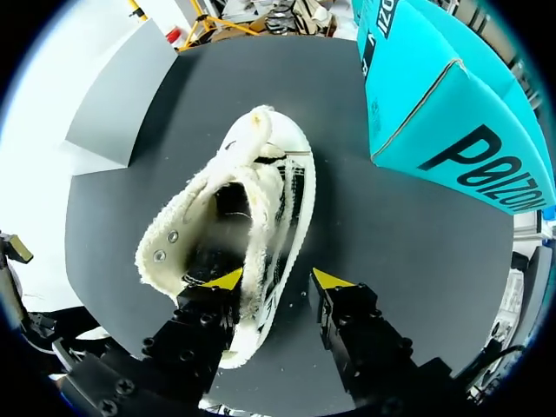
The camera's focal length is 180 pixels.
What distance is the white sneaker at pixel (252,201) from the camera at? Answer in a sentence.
Looking through the camera, the white sneaker at pixel (252,201) is about 4.1 inches away.
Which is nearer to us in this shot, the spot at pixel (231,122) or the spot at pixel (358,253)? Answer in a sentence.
Of the spot at pixel (231,122) and the spot at pixel (358,253), the one in front from the camera's view is the spot at pixel (358,253).
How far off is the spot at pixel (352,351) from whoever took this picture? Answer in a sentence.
The distance from the camera to the spot at pixel (352,351) is 1.8 inches.
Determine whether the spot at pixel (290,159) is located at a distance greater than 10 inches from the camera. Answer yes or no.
no
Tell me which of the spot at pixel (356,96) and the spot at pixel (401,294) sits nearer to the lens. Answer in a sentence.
In the depth comparison of the spot at pixel (356,96) and the spot at pixel (401,294), the closer one is the spot at pixel (401,294).
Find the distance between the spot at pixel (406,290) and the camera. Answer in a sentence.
The spot at pixel (406,290) appears at a camera distance of 6.1 inches.
